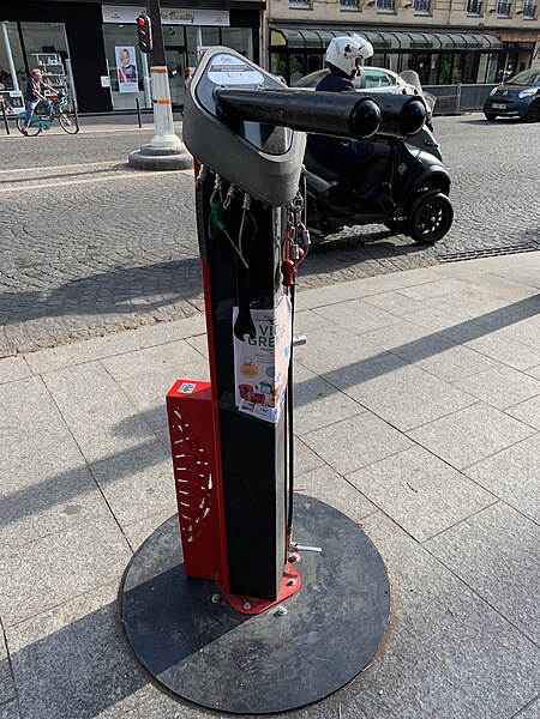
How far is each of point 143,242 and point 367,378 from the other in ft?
13.6

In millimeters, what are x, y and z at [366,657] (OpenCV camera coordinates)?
(346, 1069, 2064)

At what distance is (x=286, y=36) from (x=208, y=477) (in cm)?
2806

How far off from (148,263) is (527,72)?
2151 centimetres

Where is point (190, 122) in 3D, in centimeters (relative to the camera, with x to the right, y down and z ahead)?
(-21, -62, 152)

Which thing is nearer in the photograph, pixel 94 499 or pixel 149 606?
pixel 149 606

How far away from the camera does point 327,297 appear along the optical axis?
5.52 metres

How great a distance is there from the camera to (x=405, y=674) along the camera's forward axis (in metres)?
2.03

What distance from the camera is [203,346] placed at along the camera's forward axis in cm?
447

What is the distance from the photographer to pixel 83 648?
6.91 ft

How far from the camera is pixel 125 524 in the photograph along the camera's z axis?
2.69 m

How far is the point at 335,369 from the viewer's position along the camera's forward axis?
4121 millimetres

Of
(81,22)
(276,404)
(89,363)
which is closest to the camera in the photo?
(276,404)

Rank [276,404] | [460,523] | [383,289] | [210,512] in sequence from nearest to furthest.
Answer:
[276,404]
[210,512]
[460,523]
[383,289]

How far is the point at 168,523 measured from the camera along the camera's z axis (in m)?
2.67

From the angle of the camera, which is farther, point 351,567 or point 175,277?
point 175,277

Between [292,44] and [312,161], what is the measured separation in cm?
2278

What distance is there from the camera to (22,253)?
6680mm

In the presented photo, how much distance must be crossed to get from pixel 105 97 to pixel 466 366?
23.6m

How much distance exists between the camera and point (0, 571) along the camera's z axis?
95.7 inches

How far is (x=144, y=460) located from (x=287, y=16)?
28524mm

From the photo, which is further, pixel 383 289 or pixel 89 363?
pixel 383 289

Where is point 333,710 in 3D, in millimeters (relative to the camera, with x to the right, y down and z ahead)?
(208, 1162, 1906)
